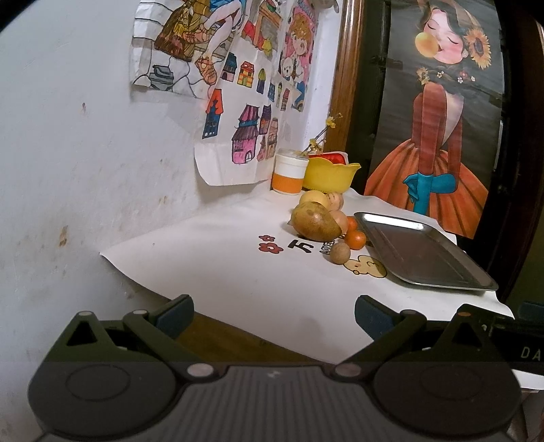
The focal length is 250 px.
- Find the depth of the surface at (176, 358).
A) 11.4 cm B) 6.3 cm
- B
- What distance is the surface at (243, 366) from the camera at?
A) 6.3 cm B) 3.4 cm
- A
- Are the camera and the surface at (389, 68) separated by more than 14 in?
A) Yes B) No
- A
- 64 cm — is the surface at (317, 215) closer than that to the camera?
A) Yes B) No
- A
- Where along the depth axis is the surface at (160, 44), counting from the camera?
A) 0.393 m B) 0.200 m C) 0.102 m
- B
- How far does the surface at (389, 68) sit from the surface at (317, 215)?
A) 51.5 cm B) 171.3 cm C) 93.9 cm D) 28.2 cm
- C
